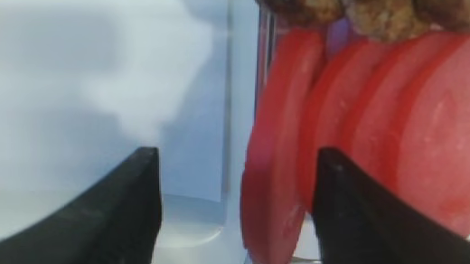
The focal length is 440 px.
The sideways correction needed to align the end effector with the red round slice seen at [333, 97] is 3.0 cm right.
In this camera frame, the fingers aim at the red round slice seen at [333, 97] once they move up.
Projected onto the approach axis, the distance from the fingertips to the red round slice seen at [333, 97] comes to 3.2 cm.
